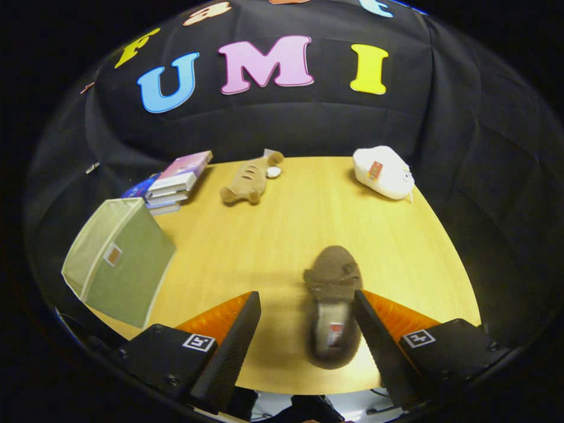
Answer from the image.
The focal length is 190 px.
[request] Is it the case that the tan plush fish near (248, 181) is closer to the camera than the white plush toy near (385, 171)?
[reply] Nope
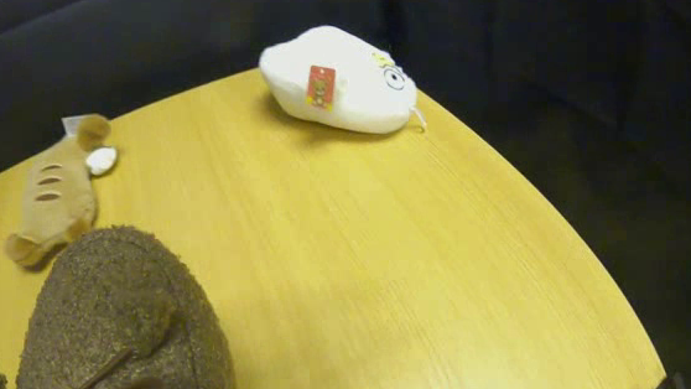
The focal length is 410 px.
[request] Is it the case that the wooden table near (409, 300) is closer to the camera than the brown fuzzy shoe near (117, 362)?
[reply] Nope
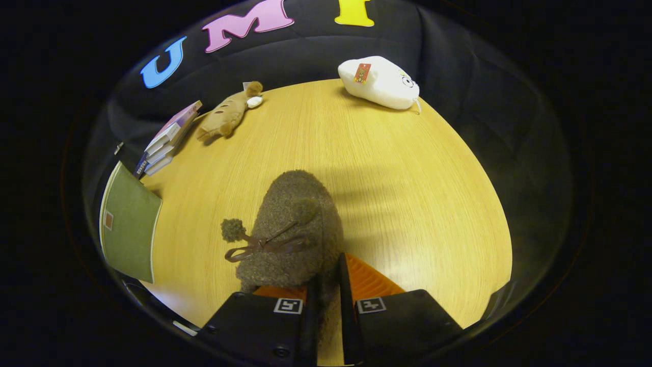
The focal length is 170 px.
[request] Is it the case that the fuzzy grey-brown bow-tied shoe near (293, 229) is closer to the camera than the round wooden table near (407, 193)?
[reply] Yep
